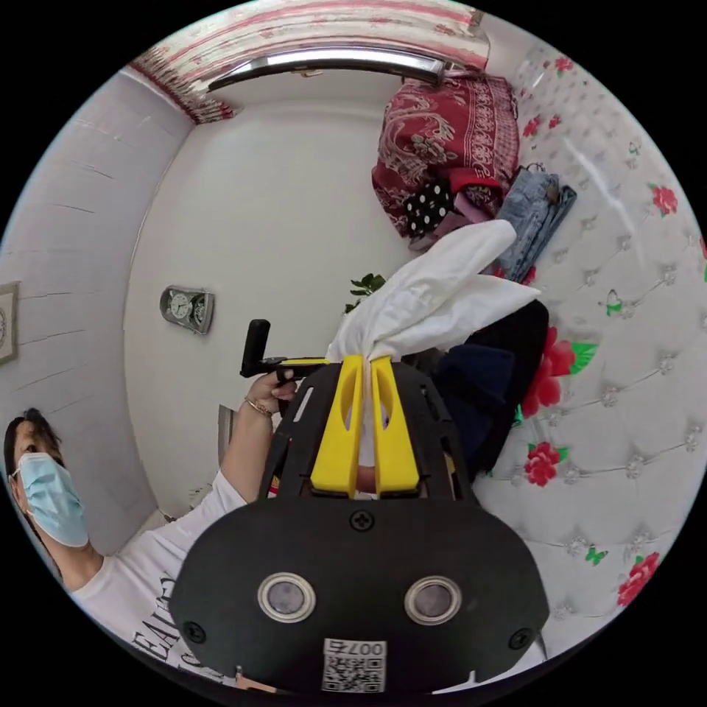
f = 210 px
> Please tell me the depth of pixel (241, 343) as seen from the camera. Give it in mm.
1428 millimetres
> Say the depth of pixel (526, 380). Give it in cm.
40.0 centimetres
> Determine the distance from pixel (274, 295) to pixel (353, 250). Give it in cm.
62.7 centimetres
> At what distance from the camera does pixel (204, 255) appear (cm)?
126.6 centimetres
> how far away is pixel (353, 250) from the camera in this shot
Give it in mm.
1283 millimetres
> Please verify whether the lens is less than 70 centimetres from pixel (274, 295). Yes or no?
no
